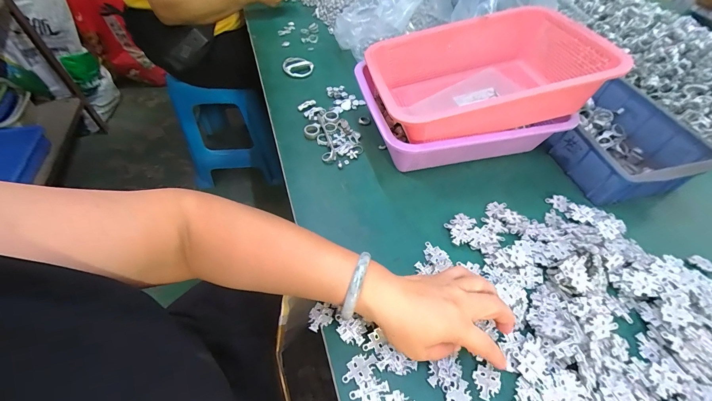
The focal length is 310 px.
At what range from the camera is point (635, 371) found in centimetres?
31.1

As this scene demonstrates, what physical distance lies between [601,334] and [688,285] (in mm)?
125

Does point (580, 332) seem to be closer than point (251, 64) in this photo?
Yes

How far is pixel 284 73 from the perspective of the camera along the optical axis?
0.61 metres

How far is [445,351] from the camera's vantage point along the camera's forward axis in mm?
296

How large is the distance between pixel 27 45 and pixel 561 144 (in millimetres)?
1692

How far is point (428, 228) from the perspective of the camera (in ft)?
1.36

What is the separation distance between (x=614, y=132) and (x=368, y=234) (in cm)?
46.4

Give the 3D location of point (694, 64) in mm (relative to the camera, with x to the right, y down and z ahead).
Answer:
(639, -256, 577)

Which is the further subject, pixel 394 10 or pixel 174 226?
pixel 394 10

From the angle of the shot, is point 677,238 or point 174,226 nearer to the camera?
point 174,226

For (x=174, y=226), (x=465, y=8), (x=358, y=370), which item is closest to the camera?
(x=174, y=226)

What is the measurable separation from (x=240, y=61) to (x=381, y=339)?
0.87m

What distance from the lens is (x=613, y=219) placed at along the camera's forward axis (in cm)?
41.3

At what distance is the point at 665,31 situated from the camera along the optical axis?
628 millimetres

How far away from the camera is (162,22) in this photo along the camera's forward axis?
0.71 meters

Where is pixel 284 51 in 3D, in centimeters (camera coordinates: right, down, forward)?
(-15.4, -32.0, 65.9)

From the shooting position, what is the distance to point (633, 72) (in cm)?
62.7

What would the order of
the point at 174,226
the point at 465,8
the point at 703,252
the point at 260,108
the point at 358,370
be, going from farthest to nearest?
the point at 260,108 → the point at 465,8 → the point at 703,252 → the point at 358,370 → the point at 174,226

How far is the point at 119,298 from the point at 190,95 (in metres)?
0.96

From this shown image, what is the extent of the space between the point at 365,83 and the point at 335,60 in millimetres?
247

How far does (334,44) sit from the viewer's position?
70.1cm

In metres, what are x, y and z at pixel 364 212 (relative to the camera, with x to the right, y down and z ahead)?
(0.012, 0.017, 0.426)
